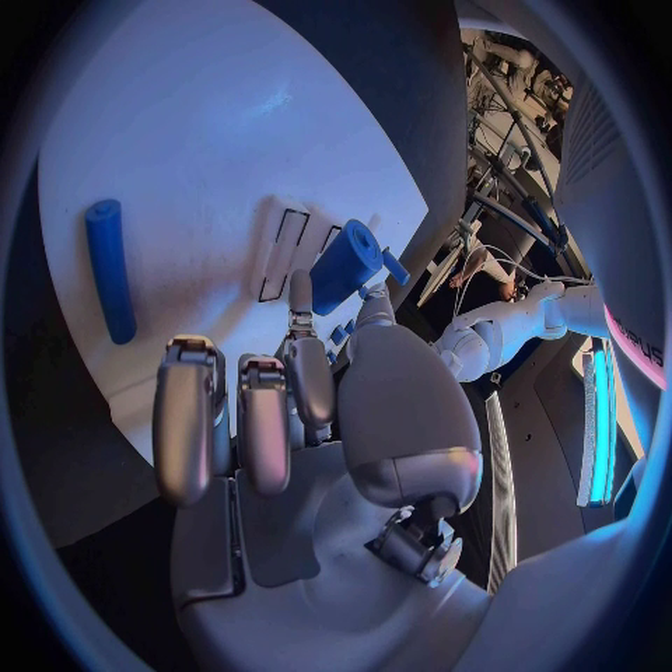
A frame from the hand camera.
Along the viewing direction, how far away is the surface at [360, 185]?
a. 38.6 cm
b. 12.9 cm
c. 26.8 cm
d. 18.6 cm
b
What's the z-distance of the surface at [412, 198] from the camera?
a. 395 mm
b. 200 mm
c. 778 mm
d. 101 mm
b
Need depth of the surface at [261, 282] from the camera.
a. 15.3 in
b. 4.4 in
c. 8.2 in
b
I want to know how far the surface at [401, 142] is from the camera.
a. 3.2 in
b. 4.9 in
b
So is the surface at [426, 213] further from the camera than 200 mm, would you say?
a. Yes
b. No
a
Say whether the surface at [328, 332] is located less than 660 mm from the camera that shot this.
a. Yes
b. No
a
